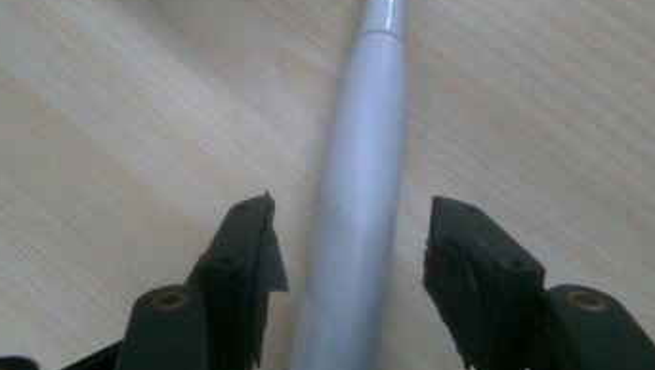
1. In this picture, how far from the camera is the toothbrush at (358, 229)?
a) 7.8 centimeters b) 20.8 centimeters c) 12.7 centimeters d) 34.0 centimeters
c
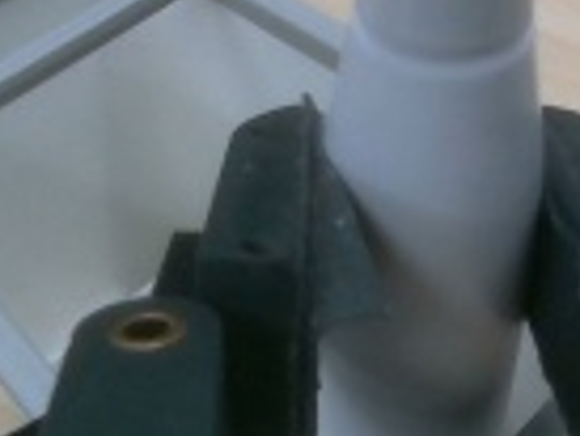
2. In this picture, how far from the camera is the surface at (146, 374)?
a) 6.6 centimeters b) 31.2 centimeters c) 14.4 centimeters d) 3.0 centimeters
a
